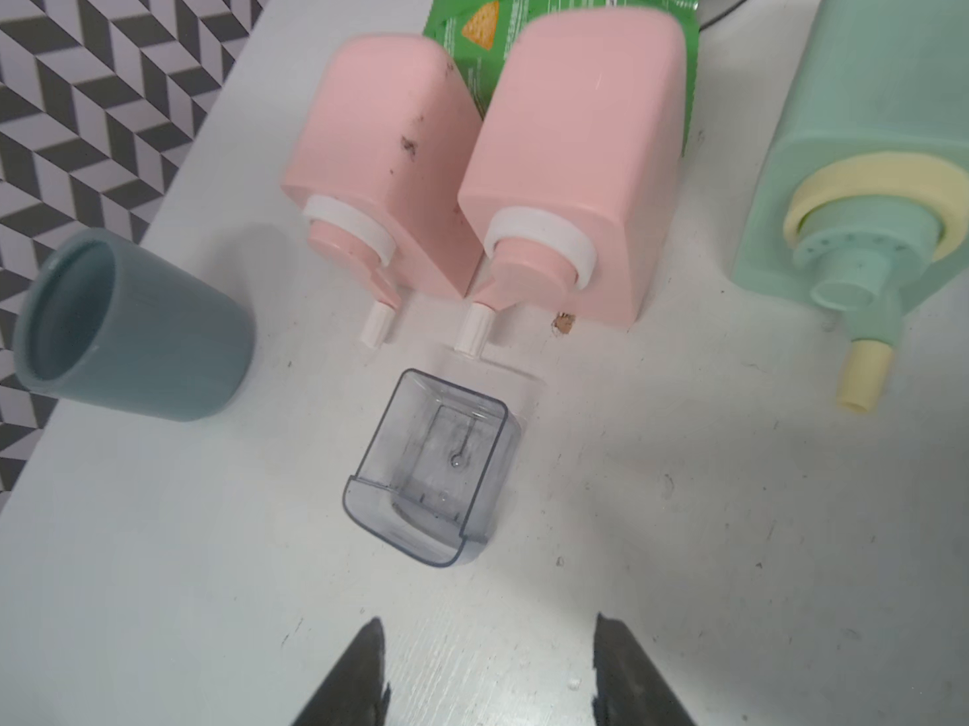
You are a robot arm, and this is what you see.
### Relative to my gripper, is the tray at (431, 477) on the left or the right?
The tray at (431, 477)? left.

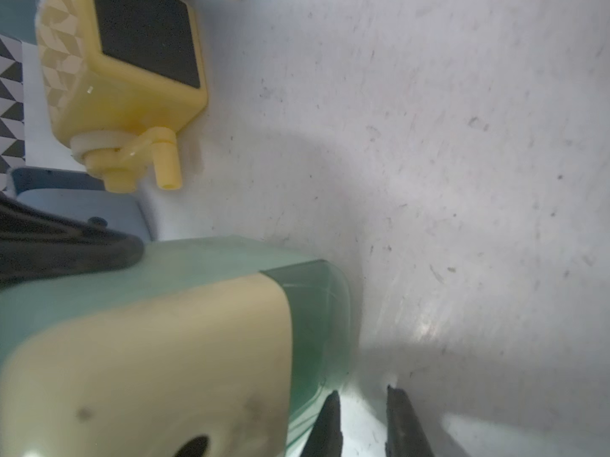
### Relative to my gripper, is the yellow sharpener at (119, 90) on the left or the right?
The yellow sharpener at (119, 90)? left.

